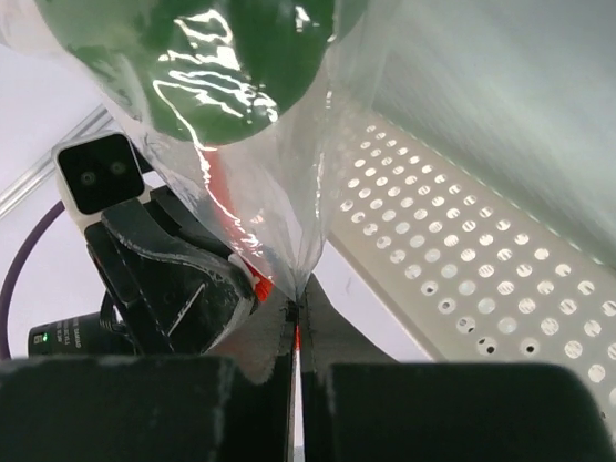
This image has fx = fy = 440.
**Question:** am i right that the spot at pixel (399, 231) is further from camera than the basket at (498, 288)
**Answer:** yes

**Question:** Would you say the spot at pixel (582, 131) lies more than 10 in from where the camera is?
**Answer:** no

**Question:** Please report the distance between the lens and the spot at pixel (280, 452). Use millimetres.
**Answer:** 67 mm

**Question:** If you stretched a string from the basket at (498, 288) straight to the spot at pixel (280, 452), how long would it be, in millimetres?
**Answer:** 154 mm

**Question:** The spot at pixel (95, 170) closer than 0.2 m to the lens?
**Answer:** no

